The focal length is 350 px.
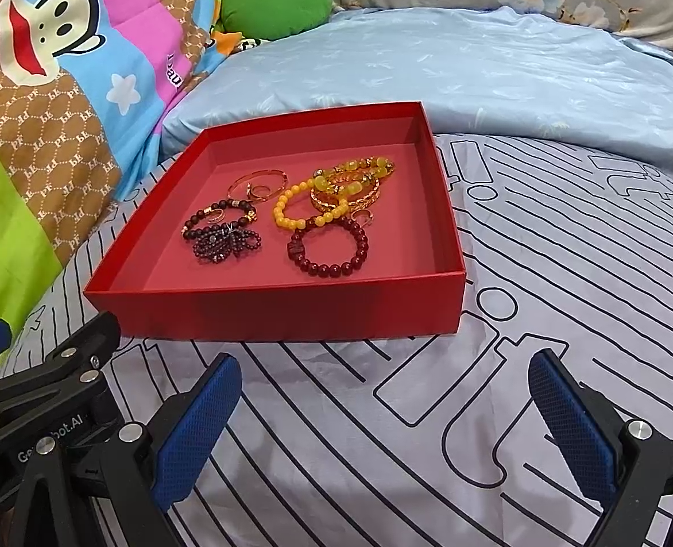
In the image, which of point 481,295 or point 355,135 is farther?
point 355,135

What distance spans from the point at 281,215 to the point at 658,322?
0.29m

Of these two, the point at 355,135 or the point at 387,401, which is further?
the point at 355,135

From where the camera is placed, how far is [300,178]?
0.33 m

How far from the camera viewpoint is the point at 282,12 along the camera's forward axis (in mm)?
778

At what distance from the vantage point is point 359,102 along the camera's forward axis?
1.221 ft

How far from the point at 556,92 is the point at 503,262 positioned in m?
0.31

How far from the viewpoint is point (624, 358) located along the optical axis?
0.495ft

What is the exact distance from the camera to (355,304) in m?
0.17

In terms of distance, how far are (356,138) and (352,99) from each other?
0.07m

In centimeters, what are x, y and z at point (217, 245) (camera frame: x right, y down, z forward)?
(-9.4, -2.1, 26.8)

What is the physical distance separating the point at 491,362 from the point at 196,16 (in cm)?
76.0

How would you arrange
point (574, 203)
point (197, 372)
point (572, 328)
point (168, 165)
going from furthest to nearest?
point (168, 165)
point (574, 203)
point (197, 372)
point (572, 328)

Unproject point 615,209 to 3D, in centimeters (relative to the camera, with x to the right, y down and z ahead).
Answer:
(23.9, -5.4, 23.5)

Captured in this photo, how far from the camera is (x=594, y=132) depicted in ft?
0.98

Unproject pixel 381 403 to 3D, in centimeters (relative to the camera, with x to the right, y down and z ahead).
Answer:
(2.1, 6.6, 17.2)

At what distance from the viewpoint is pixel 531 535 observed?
0.11 meters

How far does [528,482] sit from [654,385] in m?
0.10

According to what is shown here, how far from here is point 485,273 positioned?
8.53 inches

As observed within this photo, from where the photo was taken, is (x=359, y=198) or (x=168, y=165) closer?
(x=359, y=198)

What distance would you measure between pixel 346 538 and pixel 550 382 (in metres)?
0.12

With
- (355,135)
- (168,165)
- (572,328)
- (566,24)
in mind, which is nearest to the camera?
(572,328)

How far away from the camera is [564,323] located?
178mm
